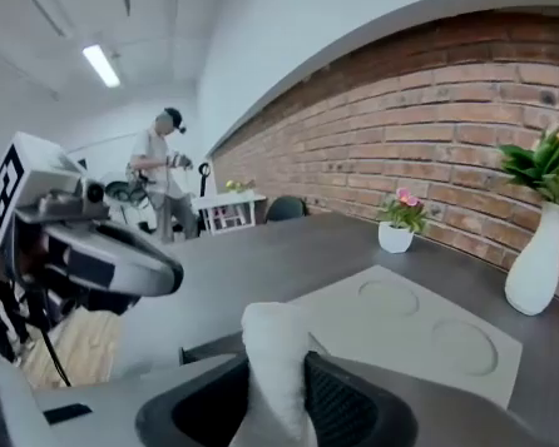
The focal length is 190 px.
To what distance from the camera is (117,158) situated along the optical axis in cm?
263.5

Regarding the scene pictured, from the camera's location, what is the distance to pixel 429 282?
0.312 meters

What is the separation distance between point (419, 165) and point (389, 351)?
596mm

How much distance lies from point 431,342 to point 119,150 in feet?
13.274

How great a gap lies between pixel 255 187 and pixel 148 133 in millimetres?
1034

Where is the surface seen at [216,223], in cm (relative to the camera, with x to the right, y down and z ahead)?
(-50.5, -0.8, 148.3)

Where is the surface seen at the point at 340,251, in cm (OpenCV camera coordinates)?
(15.9, 6.9, 47.8)

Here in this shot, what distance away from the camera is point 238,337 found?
19.0 cm

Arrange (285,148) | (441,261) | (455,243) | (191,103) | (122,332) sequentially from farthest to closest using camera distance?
(191,103), (285,148), (455,243), (441,261), (122,332)

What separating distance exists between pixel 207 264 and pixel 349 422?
452 millimetres

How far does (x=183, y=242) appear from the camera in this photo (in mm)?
627

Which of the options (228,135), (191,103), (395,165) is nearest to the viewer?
(395,165)

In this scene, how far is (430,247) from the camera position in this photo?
46.5 centimetres

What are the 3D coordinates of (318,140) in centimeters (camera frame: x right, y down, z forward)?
(19.2, -41.5, 92.0)

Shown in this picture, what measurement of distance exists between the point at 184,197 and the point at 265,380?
1964 mm

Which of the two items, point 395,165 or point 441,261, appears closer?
point 441,261

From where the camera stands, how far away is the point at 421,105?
47.0cm

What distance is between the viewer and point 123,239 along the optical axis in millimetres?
145

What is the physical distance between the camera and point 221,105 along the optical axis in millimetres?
1858

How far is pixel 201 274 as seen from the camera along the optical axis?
0.399 meters

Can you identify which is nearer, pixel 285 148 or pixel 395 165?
pixel 395 165

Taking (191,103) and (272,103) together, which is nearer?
(272,103)

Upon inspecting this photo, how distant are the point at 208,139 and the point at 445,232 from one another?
9.790 ft
